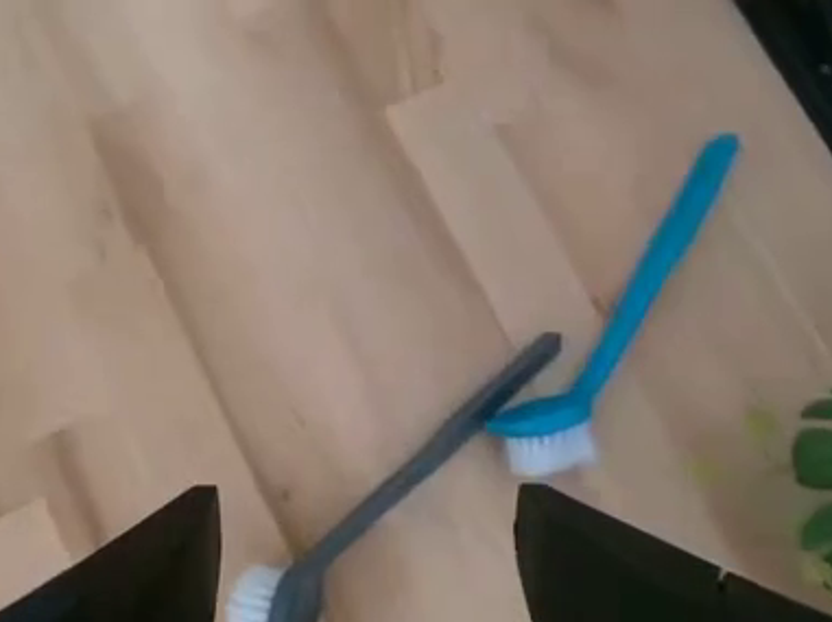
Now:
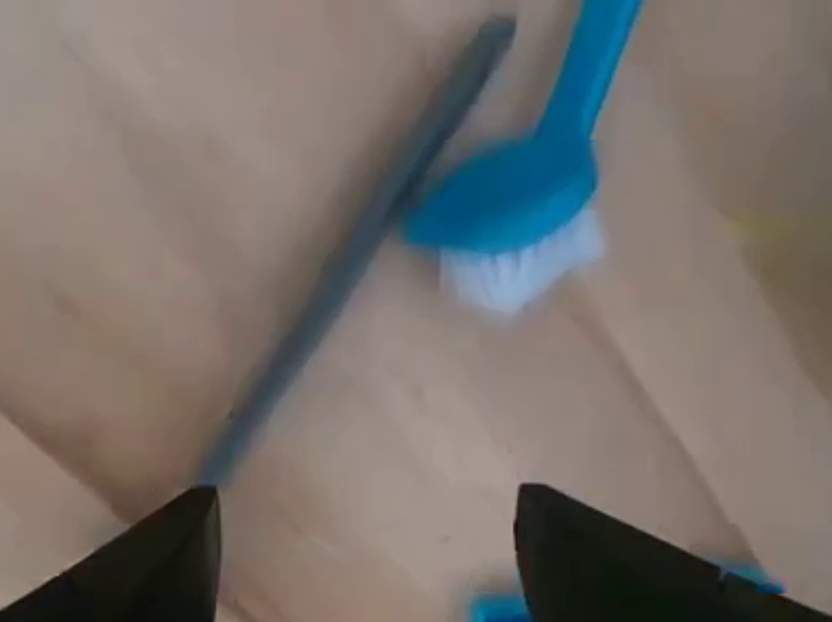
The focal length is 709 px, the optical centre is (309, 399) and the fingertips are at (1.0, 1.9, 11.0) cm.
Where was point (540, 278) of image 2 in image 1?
[557, 460]
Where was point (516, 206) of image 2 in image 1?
[545, 416]
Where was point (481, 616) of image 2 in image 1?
out of view
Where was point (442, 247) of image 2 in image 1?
[504, 432]
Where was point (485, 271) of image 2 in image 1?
[525, 446]
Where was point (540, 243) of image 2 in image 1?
[556, 436]
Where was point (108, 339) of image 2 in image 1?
[315, 442]
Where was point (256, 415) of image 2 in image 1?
[380, 504]
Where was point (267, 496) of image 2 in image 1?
[376, 568]
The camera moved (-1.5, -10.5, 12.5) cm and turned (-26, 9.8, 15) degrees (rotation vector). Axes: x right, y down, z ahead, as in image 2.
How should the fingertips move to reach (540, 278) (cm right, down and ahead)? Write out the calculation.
Same point in image 1: (557, 460)
Lens distortion: small
With the camera's turn undone = (557, 460) rotated by (26, -9.8, -15) degrees = (406, 78)
Disparity in y = 78 - 278 = -200 px
Pixels from centre = 78 - 399 = -321 px
Depth = (focal length · move down - pixels from centre · move ahead) / disparity = (709 · (-10.5) - (-321) · 12.5) / (-200) = (-7444.5 - (-4012.5)) / (-200) = -3432 / (-200) = 17.2 cm
Right of the camera = (x - centre x) · depth / focal length = (540 - 309) · 17.2 / 709 = 5.6 cm
Down from the camera = (y - centre y) · depth / focal length = (278 - 399) · 17.2 / 709 = -2.9 cm
Offset = (right, down, depth) - fingertips = (5.6, -2.9, 17.2) - (1.0, 1.9, 11.0) = (4.6, -4.8, 6.2) cm
Between the fingers? no
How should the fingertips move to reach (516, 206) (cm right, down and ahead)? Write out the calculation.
Same point in image 1: (545, 416)
Lens distortion: small
With the camera's turn undone = (545, 416) rotated by (26, -9.8, -15) degrees = (386, 30)
Disparity in y = 30 - 206 = -176 px
Pixels from centre = 30 - 399 = -369 px
Depth = (focal length · move down - pixels from centre · move ahead) / disparity = (709 · (-10.5) - (-369) · 12.5) / (-176) = (-7444.5 - (-4612.5)) / (-176) = -2832 / (-176) = 16.1 cm
Right of the camera = (x - centre x) · depth / focal length = (516 - 309) · 16.1 / 709 = 4.7 cm
Down from the camera = (y - centre y) · depth / focal length = (206 - 399) · 16.1 / 709 = -4.4 cm
Offset = (right, down, depth) - fingertips = (4.7, -4.4, 16.1) - (1.0, 1.9, 11.0) = (3.7, -6.3, 5.1) cm
Between the fingers? no
